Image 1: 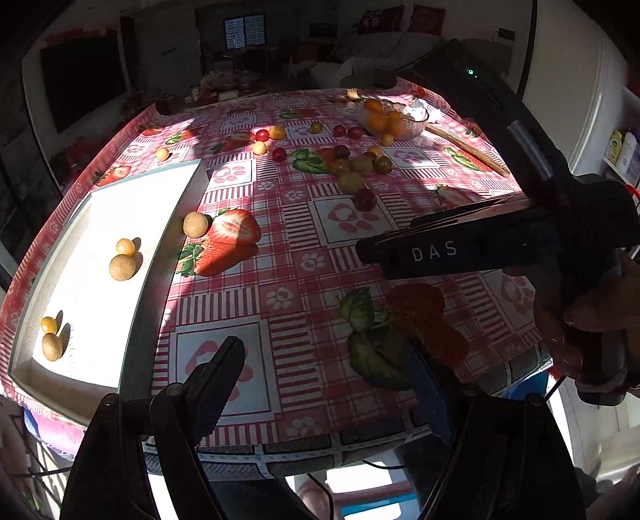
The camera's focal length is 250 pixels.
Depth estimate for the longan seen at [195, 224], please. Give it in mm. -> 197 mm.
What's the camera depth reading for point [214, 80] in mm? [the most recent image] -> 1435 mm.
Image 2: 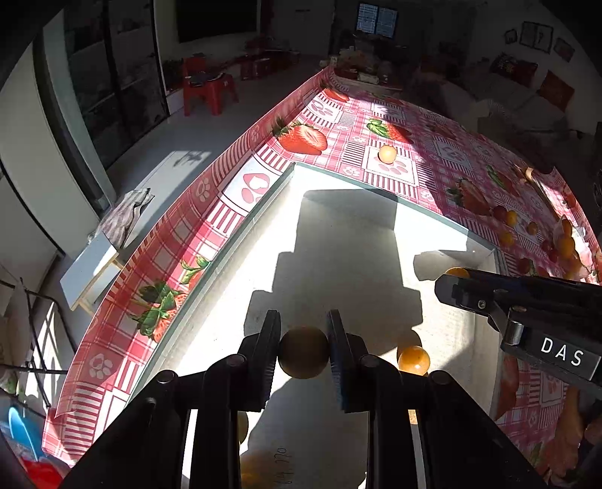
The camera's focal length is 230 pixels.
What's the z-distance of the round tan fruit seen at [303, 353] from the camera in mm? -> 99 mm.
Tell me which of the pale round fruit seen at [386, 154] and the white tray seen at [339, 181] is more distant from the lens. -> The pale round fruit.
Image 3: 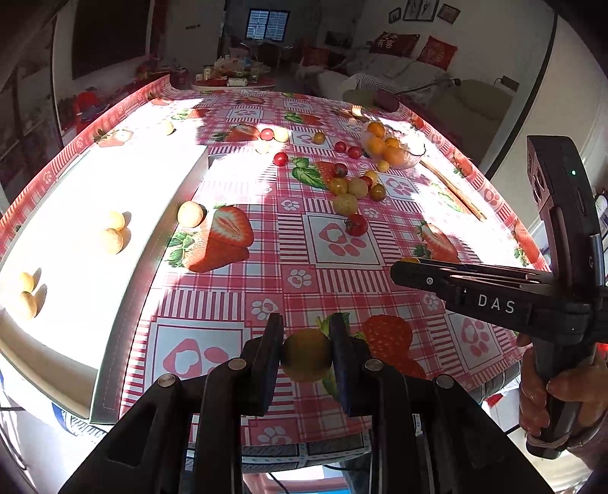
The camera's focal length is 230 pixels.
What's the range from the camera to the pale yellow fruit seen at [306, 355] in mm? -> 98 mm.
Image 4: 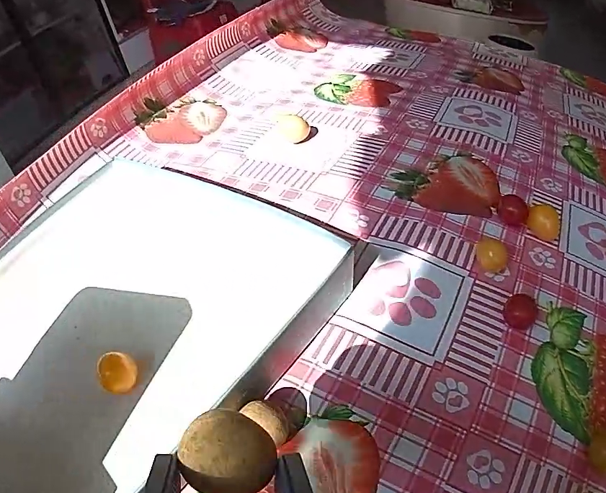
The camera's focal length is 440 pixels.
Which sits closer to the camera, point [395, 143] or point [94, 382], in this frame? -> Point [94, 382].
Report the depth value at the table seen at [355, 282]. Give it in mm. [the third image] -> 200 mm.
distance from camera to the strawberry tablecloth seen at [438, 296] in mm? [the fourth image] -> 243 mm.
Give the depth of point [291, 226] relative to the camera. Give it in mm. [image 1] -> 220 mm.
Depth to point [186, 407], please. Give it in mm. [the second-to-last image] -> 62 mm.
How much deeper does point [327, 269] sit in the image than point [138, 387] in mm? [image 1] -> 78 mm.
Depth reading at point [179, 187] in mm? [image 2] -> 1037 mm.
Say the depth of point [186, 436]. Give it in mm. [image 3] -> 53 mm.
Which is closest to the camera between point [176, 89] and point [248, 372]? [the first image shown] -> Point [248, 372].
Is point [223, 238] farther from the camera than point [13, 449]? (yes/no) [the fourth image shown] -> Yes.
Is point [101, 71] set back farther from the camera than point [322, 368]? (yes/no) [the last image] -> Yes.
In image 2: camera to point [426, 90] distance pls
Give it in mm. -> 2099 mm.
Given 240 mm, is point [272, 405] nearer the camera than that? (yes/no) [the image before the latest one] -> Yes.
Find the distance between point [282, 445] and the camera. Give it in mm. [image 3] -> 107 mm.
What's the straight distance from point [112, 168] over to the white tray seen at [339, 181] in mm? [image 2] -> 1712 mm.
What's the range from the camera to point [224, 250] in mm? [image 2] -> 140 mm.
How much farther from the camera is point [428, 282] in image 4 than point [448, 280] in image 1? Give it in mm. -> 68 mm.
